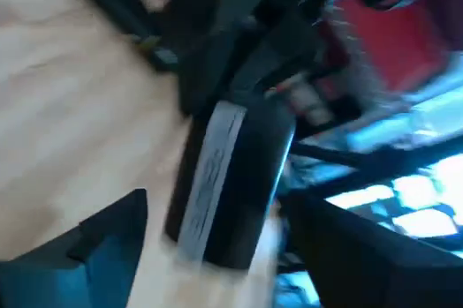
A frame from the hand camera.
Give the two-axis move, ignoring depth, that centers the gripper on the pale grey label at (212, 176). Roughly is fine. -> left 3mm / up 6mm
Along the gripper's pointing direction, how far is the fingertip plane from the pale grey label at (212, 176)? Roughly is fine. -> 11mm
